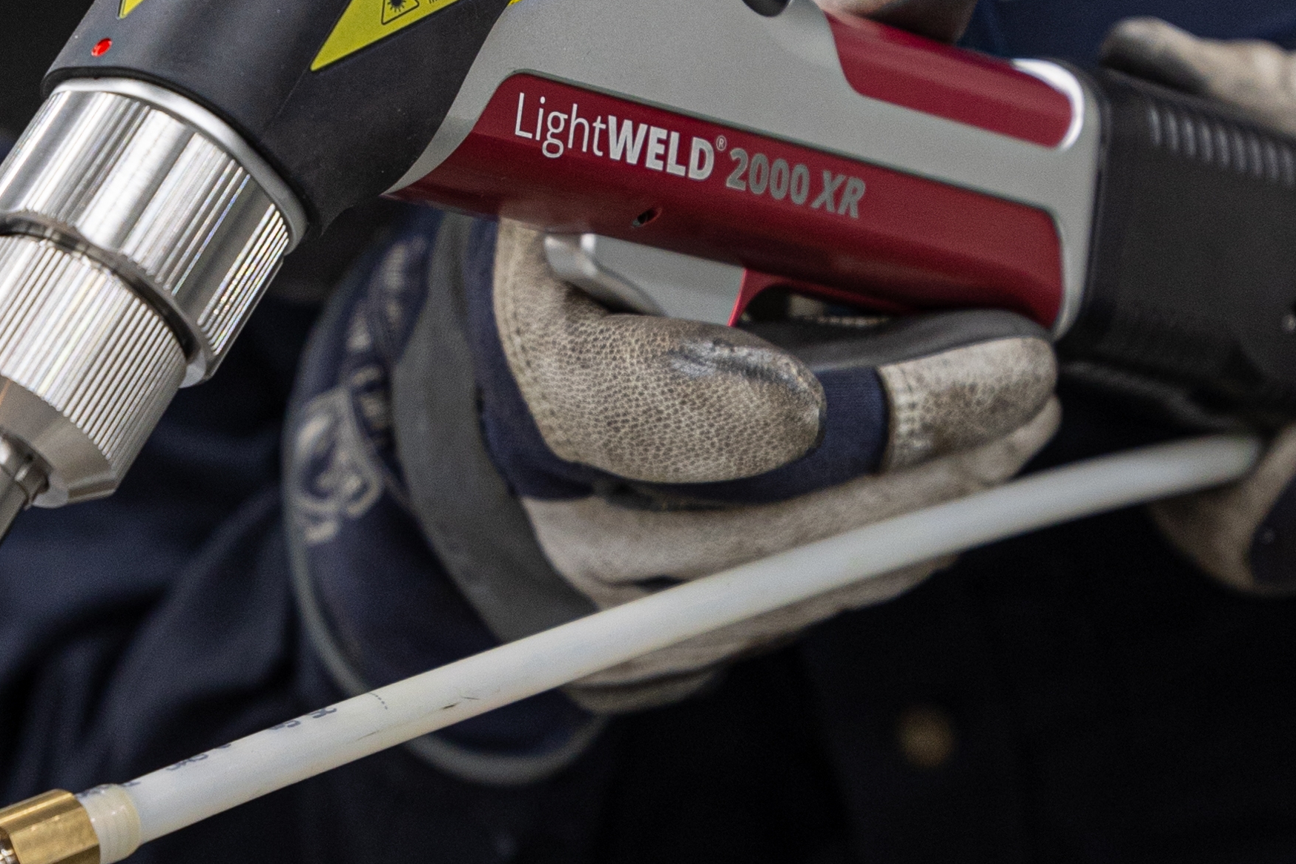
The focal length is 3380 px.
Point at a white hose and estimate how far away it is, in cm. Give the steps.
Location: (643, 630)
Edge pixels: (92, 817), (1252, 435)
Span in pixels = √((1252 − 92)² + (817 − 435)²) = 1221 px
Physical span ≈ 21.2 cm
Distance from the camera = focal length × physical span ÷ span in pixels = 3380 × 21.2 ÷ 1221 = 58.7 cm
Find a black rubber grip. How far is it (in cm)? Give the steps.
Location: (1220, 257)
Edge pixels: (1159, 82), (1264, 423)
Span in pixels = √((1264 − 1159)² + (423 − 82)²) = 357 px
Physical span ≈ 7.5 cm
Distance from the camera = focal length × physical span ÷ span in pixels = 3380 × 7.5 ÷ 357 = 71.0 cm
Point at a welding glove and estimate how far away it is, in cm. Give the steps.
Location: (623, 423)
Edge pixels: (299, 561), (1029, 326)
Span in pixels = √((1029 − 299)² + (561 − 326)²) = 767 px
Physical span ≈ 15.1 cm
Distance from the camera = focal length × physical span ÷ span in pixels = 3380 × 15.1 ÷ 767 = 66.5 cm
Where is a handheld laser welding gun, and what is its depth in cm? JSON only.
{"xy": [502, 95], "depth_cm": 57.8}
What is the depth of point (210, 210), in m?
0.509
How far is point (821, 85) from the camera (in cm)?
64.1
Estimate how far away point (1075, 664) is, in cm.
85.7
